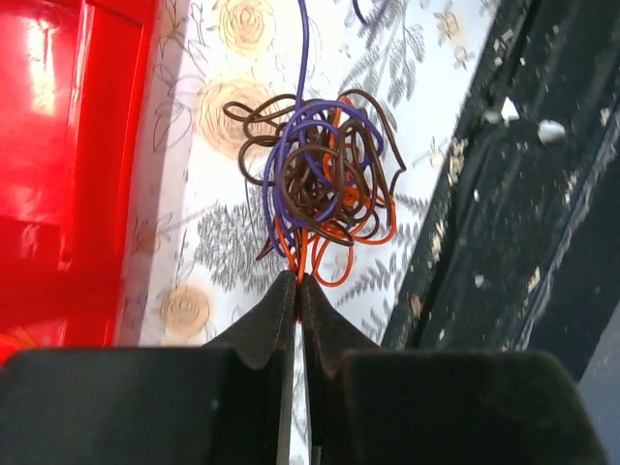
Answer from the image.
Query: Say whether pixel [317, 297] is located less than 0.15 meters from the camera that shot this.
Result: Yes
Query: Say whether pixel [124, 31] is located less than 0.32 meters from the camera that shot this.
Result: Yes
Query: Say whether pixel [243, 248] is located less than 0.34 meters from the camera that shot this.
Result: Yes
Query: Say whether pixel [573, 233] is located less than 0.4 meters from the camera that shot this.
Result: Yes
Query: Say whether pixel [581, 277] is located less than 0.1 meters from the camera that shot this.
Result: No
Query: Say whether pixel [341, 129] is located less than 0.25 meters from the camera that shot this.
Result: Yes
